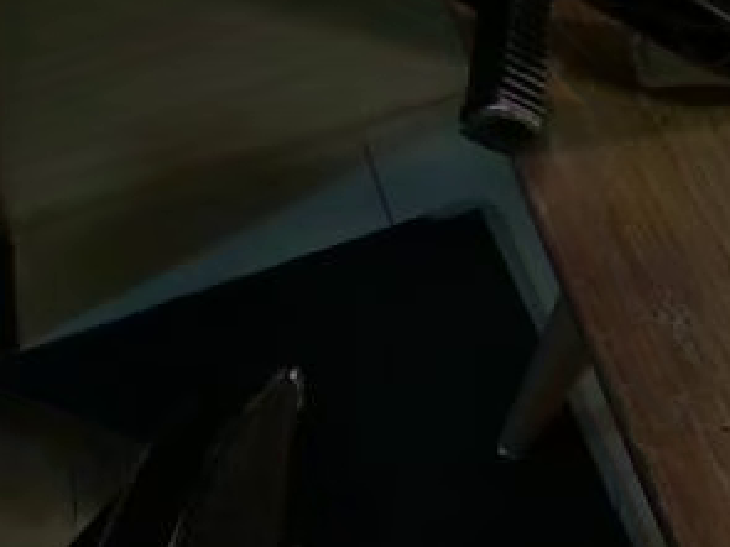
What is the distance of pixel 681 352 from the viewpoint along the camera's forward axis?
0.21 meters

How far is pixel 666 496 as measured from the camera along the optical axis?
0.20 meters

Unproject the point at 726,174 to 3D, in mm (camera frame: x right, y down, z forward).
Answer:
(88, -24, 229)

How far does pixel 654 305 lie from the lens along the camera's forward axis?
21.6 centimetres

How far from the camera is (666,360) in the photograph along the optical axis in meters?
0.21

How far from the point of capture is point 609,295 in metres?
0.22

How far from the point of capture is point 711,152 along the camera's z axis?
0.23 meters

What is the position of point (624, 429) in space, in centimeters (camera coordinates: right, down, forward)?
(5.6, 3.4, 20.7)

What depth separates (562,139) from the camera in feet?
0.80

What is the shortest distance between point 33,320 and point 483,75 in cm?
98.6

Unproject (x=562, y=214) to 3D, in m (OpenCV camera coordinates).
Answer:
(0.048, -0.015, 0.233)

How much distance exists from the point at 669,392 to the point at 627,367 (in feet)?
0.04

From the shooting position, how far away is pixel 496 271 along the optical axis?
1.02 metres

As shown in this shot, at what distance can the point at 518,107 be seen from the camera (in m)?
0.20
